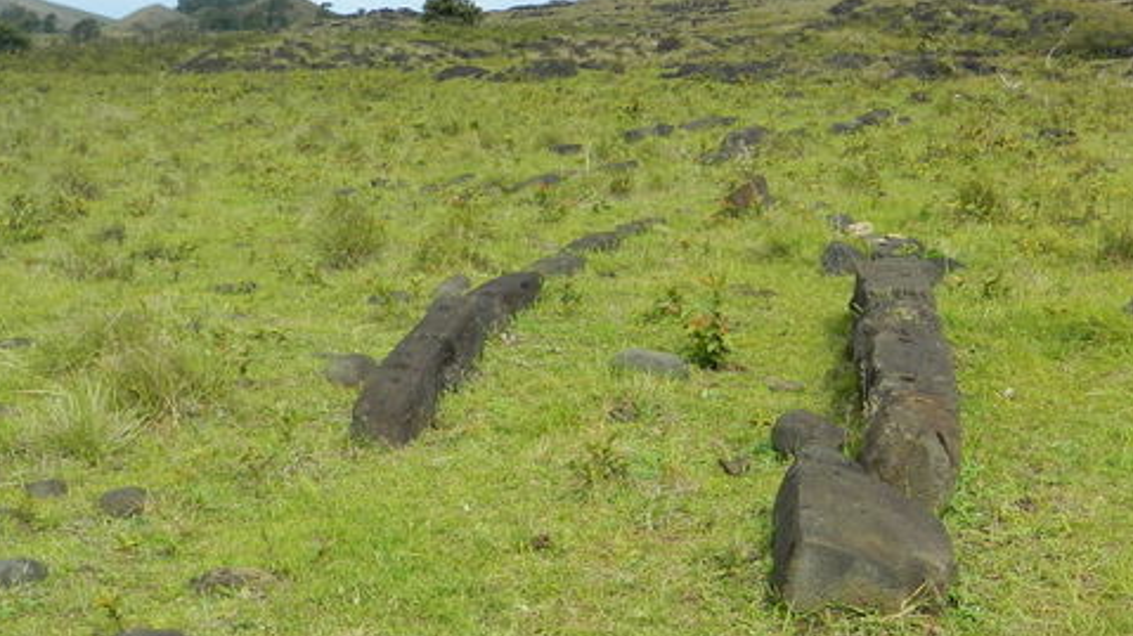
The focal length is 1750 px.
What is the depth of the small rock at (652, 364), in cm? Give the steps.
Endpoints: (614, 356), (690, 369)
Actual size ≈ 33.5 cm
Size in pixels = √((690 − 614)² + (369 − 356)²) = 77 px
Depth = focal length × actual size / size in pixels = 1750 × 33.5 / 77 = 761.4 cm
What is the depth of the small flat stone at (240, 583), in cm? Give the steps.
Endpoints: (190, 585), (278, 575)
Actual size ≈ 24.7 cm
Size in pixels = √((278 − 190)² + (585 − 575)²) = 89 px
Depth = focal length × actual size / size in pixels = 1750 × 24.7 / 89 = 485.7 cm
